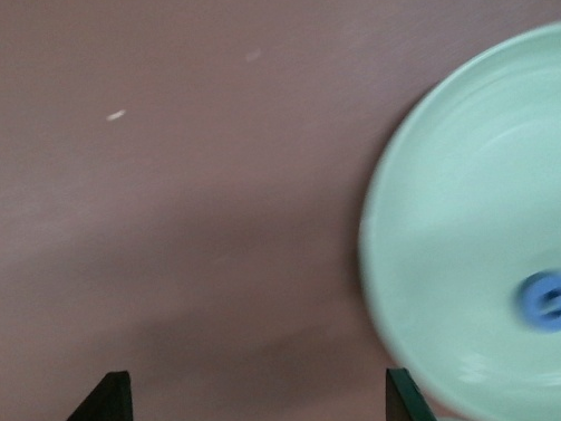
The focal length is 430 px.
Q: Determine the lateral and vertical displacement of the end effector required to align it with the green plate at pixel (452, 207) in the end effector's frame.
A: Right 96 millimetres, then up 59 millimetres
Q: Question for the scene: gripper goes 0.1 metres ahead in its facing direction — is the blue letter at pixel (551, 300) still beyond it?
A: No
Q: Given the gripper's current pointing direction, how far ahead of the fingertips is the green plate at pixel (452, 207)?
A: 64 millimetres
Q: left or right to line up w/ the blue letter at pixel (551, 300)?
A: Right
